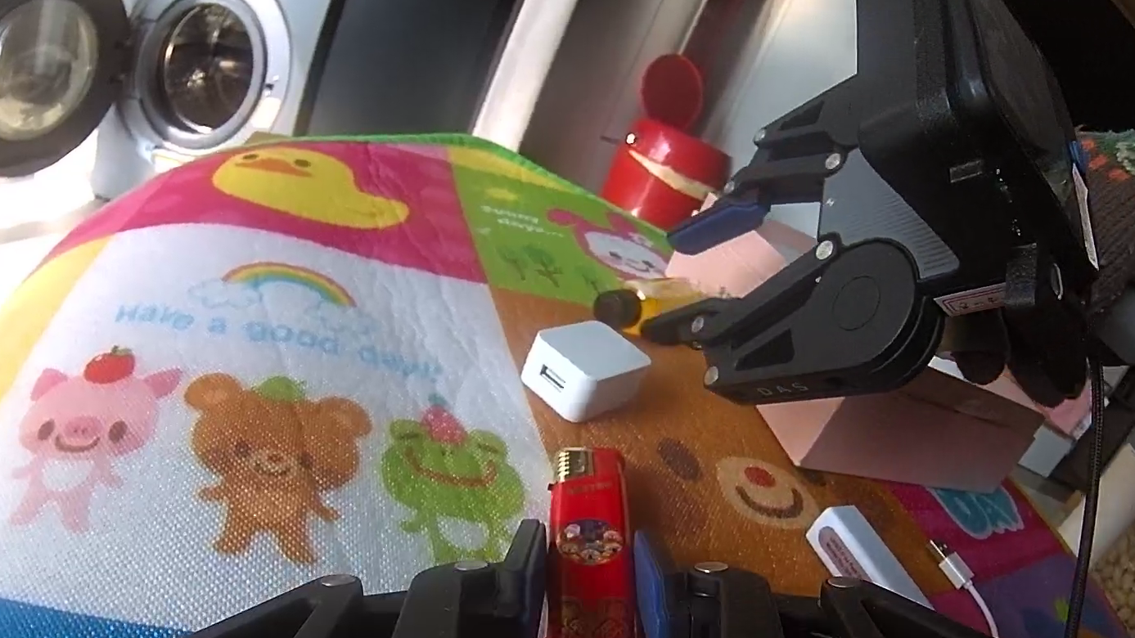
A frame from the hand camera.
The white charger cube seen at 585,371 appears at a camera distance of 22.5 cm.
From where the picture was taken, the pink box is about 28.6 cm away.
distance from the pink box seen at 944,430 to the white charger cube seen at 585,371 is roughly 20.4 cm
